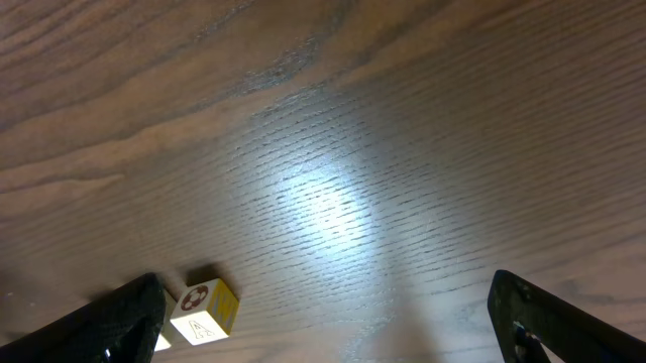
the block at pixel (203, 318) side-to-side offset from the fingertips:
Left: 7.8 centimetres.
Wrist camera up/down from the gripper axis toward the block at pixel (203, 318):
Down.
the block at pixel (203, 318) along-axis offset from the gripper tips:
8.6 centimetres.
